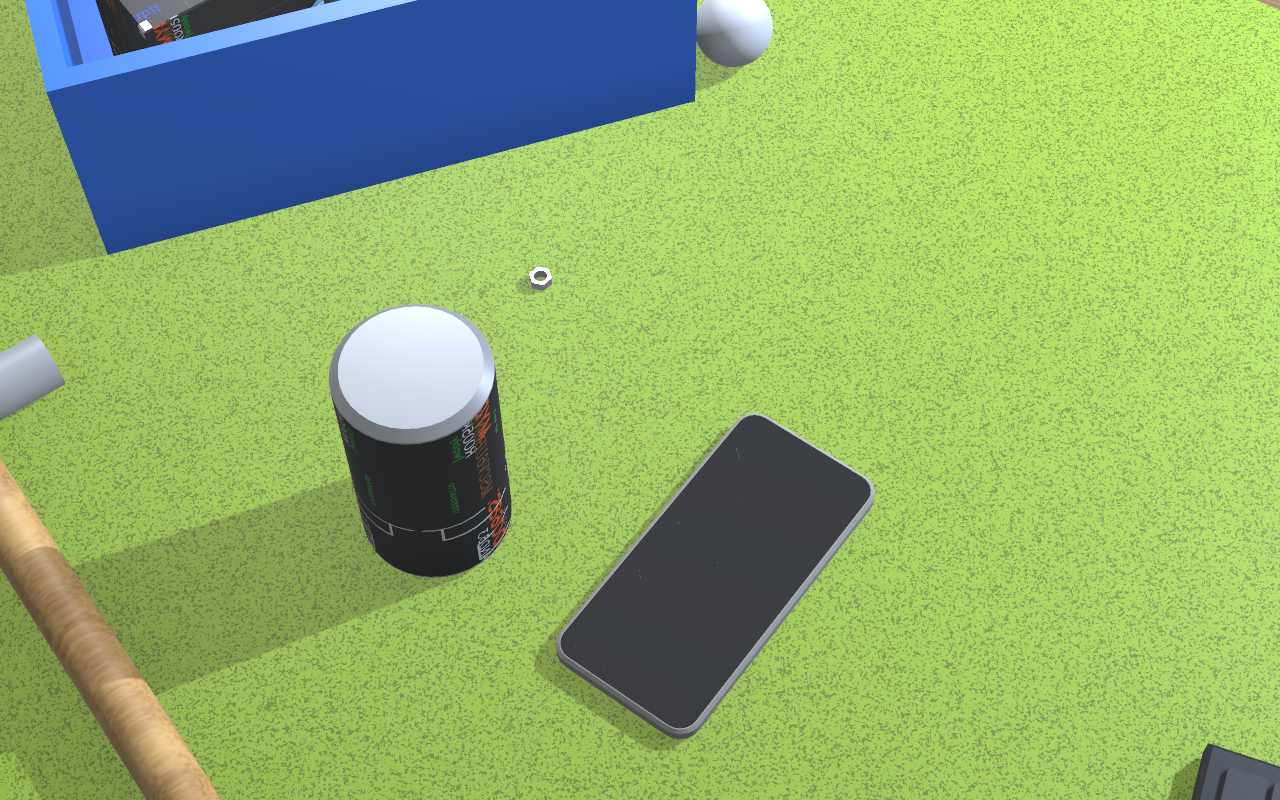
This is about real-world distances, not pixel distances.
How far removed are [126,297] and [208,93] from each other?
0.116m

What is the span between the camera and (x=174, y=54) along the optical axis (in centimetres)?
92.4

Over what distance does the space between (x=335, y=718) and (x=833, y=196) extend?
13.94 inches

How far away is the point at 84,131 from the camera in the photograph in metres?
0.940

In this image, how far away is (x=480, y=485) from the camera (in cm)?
86.9

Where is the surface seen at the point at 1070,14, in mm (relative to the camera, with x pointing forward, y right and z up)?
(1092, 224, 200)

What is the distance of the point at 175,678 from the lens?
0.896 metres

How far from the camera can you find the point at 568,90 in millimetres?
1024

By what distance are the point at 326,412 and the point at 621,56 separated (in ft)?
0.736

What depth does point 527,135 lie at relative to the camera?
1.043 m

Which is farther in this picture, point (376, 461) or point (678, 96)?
point (678, 96)

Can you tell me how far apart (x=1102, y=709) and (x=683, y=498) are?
0.660ft

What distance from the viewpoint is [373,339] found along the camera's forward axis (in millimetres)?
841

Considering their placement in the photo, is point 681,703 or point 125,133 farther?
point 125,133

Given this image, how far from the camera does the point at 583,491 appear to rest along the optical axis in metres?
0.943

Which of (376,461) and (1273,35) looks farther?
(1273,35)

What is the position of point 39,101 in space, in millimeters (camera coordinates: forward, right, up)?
(1066, -305, 151)
